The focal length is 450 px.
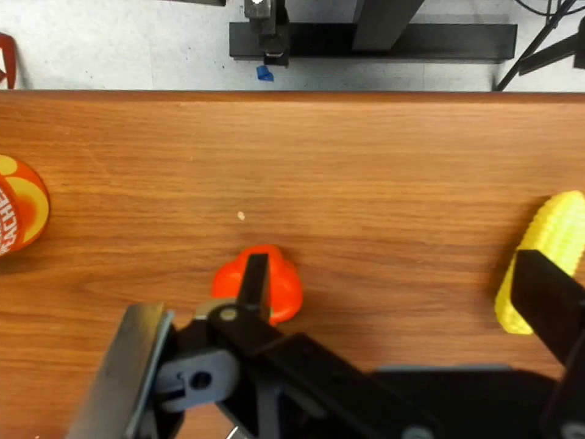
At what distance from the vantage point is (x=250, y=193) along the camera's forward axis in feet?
0.934

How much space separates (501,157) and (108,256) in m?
0.259

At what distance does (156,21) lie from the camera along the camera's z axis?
98.5cm

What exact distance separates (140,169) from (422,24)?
0.870m

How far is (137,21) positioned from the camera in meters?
0.989

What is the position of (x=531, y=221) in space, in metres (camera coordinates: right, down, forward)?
(0.149, 0.001, 0.272)

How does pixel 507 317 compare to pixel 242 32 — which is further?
pixel 242 32

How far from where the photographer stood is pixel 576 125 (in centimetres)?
26.5

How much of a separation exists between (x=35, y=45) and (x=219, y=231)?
97.5 centimetres

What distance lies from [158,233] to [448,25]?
0.891 m

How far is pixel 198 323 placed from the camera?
121 millimetres

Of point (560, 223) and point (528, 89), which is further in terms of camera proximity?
point (528, 89)

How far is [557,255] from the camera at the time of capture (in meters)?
0.253

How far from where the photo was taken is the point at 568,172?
27.0 cm

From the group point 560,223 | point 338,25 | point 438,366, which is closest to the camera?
point 560,223

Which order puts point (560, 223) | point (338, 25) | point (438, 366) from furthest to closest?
point (338, 25), point (438, 366), point (560, 223)

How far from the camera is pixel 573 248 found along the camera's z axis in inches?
9.89

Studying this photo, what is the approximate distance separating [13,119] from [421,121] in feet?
0.824

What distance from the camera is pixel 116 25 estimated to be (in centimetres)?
99.5

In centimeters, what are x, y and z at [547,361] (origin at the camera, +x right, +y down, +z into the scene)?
(17.0, 9.5, 29.0)

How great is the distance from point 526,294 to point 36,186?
0.278 m

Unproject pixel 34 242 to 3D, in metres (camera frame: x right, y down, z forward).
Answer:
(-0.168, 0.015, 0.301)

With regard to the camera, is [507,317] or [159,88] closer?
[507,317]
